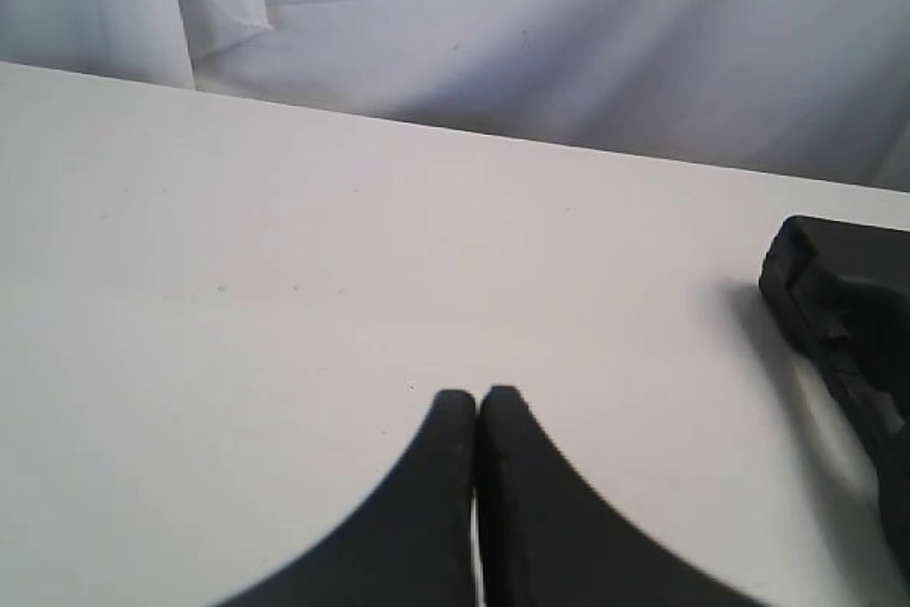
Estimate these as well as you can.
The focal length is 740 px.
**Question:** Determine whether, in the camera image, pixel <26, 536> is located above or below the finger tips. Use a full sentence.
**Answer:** Pixel <26, 536> appears below the finger tips in the camera image.

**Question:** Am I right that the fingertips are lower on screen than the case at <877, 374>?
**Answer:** Yes.

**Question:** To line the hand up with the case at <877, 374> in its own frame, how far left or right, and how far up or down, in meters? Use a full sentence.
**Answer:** In gripper coordinates, pointing the fingers straight at the case at <877, 374> calls for a shift of 0.220m right and 0.126m down.

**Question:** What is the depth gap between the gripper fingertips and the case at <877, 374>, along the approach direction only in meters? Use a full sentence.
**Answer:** Measured along the approach axis, the fingertips are short of the case at <877, 374> by 0.266m.

